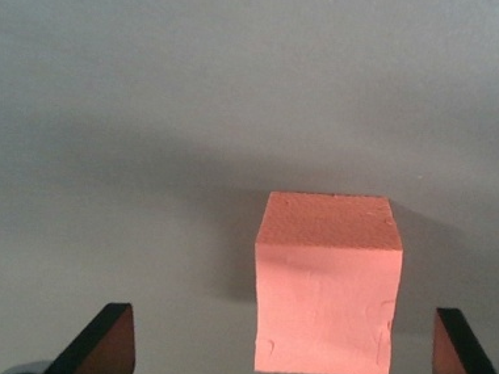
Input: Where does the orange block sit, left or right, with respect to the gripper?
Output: right
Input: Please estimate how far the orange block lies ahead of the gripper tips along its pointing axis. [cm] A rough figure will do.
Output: 5 cm
